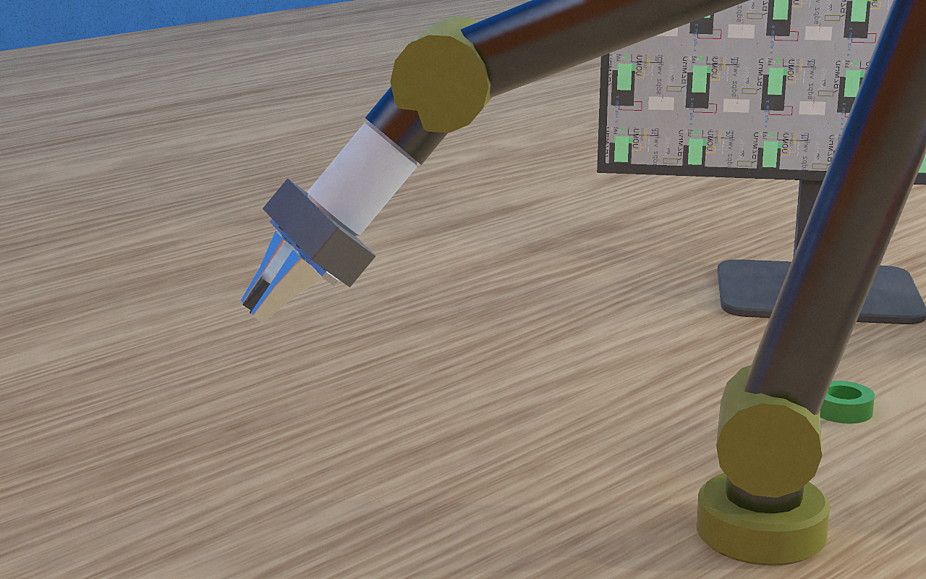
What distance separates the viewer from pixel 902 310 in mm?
1650

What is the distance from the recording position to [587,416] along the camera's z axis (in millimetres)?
1412

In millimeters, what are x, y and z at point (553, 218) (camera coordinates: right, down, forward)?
(118, -93, 1994)

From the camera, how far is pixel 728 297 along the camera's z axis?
1.686 m

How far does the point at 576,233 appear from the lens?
1.933 meters

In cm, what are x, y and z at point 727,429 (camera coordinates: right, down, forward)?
(19.5, 10.3, 113.3)

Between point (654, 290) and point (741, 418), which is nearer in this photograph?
point (741, 418)

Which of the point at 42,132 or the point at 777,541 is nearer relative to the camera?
the point at 777,541

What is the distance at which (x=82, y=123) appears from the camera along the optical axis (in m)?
2.470

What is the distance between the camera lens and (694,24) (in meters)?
1.636

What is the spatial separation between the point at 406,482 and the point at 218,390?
10.49 inches

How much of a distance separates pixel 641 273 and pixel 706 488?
613mm

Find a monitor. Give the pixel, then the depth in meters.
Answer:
[750, 119], 1.663 meters

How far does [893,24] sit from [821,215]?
14.2 centimetres

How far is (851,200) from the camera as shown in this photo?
1.073 meters

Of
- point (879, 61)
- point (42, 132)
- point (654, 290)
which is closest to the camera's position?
point (879, 61)

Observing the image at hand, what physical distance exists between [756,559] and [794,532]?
3.5 cm

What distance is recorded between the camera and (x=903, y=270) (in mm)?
1774
